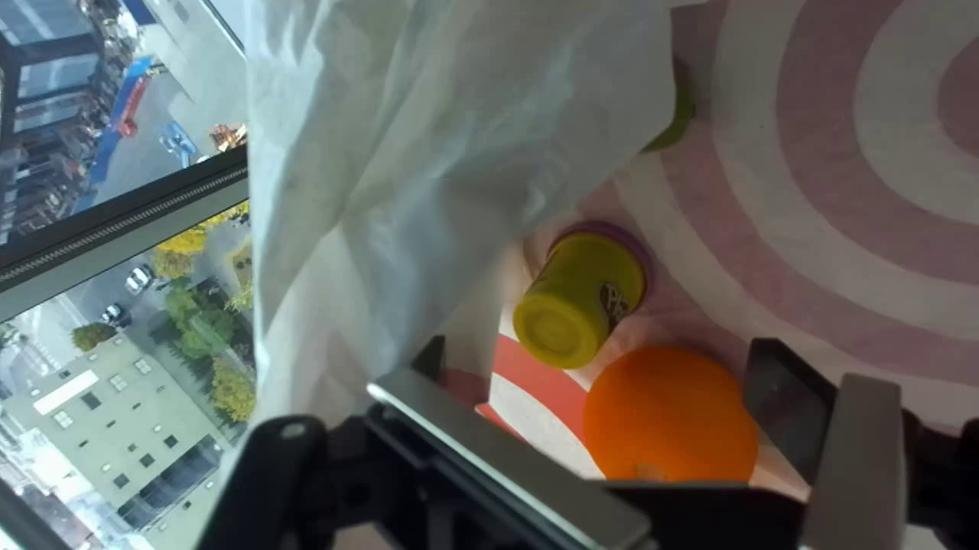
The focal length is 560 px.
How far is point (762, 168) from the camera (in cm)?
20.5
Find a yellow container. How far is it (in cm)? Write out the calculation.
Position in the image: (586, 291)
Edges: (545, 362), (622, 230)
Span in the image = sqrt((622 - 545)^2 + (362 - 230)^2) = 153 px
Actual span ≈ 6.7 cm
Distance from the camera = focal length * actual span / span in the image = 560 * 6.7 / 153 = 24.5 cm
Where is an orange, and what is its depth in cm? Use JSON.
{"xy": [671, 432], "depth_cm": 23.1}
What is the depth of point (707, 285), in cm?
23.8
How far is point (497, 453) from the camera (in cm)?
9.0
